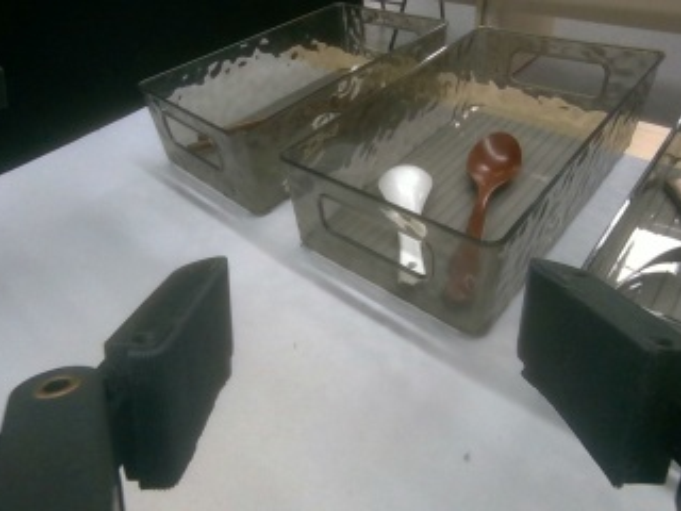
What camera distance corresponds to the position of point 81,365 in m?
0.29

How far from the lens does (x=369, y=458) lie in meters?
0.23

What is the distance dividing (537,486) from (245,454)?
5.54 inches

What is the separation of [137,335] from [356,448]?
0.19 meters

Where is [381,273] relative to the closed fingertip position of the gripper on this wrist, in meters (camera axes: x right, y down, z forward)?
(0.019, 0.005, 0.182)

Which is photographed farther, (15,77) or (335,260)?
(15,77)

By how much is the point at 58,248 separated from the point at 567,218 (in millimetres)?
389

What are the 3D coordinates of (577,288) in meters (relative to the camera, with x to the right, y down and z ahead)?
(0.042, 0.006, 0.081)

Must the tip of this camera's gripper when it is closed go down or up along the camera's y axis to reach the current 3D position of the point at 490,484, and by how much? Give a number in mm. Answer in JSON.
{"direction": "down", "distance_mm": 99}

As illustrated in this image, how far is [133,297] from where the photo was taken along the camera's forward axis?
327 mm

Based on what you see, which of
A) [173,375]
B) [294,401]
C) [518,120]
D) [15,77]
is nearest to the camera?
[173,375]

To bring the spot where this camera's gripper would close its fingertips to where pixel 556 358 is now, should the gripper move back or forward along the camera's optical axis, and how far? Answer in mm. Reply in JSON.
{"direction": "back", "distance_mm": 28}

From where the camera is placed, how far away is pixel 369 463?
0.744 ft

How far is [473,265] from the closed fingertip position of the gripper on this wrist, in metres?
0.13

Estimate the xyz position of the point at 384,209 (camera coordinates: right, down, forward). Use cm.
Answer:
(2.3, -2.5, 24.9)

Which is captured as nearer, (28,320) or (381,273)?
(381,273)

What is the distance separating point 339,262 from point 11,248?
28.1 cm

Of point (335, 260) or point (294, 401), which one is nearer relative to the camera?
point (294, 401)

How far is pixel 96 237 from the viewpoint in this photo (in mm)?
380

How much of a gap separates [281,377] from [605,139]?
10.06 inches

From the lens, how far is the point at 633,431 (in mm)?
67

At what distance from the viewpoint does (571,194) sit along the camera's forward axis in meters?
0.29

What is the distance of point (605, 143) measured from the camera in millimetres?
309

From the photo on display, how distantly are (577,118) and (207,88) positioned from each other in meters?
0.34

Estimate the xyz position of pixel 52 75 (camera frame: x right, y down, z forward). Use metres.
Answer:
(-0.330, -0.206, 0.521)

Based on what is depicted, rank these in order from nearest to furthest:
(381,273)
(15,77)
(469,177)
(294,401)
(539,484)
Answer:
(539,484)
(294,401)
(381,273)
(469,177)
(15,77)

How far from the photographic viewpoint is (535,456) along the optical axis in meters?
0.22
